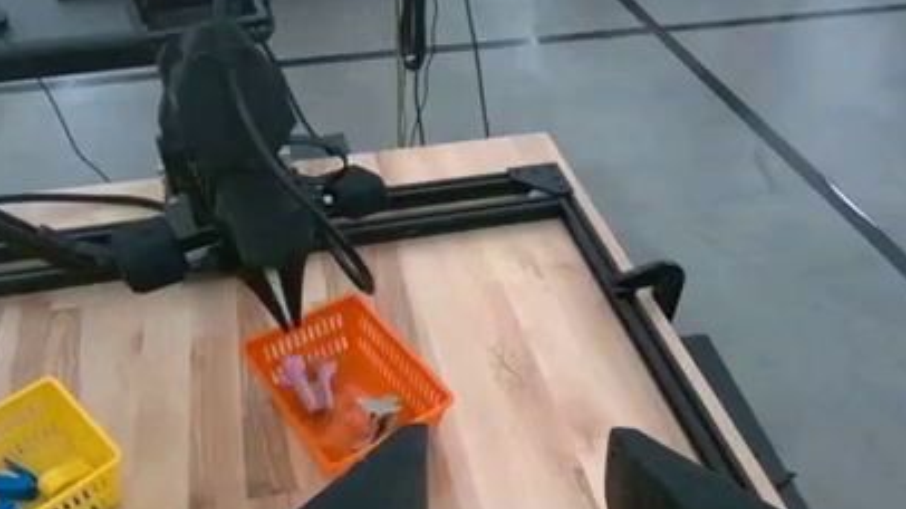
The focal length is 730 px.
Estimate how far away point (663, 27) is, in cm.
329.4
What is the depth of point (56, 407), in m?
0.566
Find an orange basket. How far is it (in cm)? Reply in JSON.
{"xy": [344, 335], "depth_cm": 65.0}
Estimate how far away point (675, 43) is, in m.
3.182
